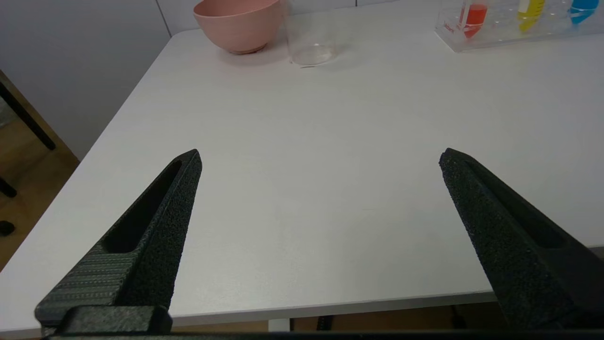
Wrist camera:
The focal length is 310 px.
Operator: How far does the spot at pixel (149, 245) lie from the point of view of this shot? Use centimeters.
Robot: 7.6 centimeters.
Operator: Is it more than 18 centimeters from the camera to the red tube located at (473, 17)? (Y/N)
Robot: Y.
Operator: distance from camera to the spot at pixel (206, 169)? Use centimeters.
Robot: 32.3 centimeters.
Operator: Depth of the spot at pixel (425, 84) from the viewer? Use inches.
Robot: 15.0 inches.
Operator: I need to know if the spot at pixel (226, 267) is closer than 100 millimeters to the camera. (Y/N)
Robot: N.
